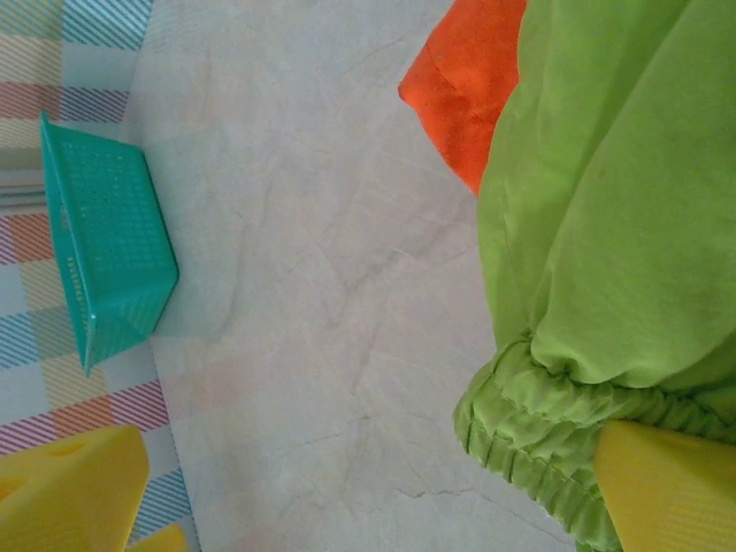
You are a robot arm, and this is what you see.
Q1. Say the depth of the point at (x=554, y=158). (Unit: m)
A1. Somewhere near 0.090 m.

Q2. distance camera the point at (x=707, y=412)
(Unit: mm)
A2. Close to 85 mm.

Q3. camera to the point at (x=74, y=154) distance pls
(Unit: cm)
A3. It's about 51.2 cm away.

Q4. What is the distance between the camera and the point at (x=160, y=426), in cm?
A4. Estimated at 84.7 cm.

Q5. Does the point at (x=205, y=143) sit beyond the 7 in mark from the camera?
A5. yes

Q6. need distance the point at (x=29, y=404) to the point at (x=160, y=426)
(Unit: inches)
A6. approx 8.4 in

